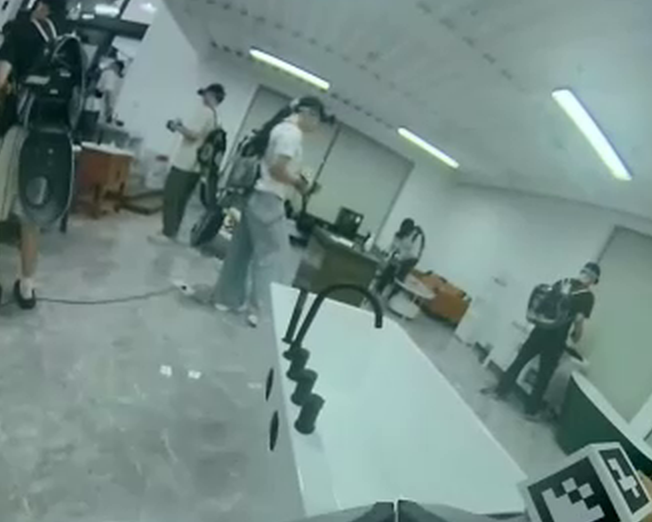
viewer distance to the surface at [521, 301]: 364 cm
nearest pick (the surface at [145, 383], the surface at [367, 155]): The surface at [145, 383]
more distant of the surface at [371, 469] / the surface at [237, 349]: The surface at [237, 349]
